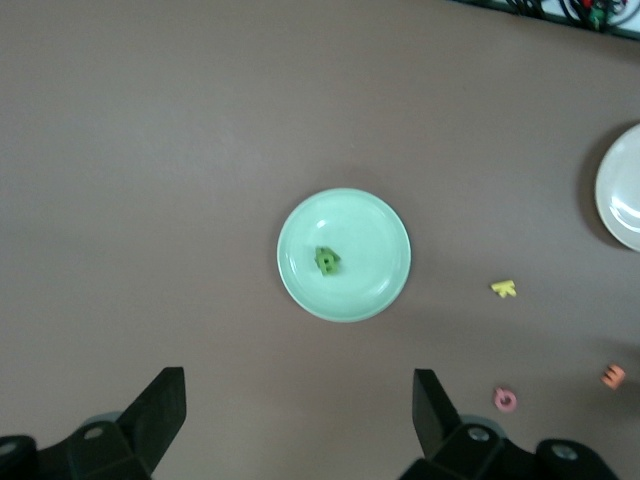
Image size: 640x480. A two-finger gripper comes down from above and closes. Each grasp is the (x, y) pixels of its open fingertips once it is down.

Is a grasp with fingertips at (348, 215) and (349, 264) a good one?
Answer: No

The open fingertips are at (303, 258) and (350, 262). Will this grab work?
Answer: Yes

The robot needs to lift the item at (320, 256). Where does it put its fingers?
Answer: [[309, 258], [344, 260]]

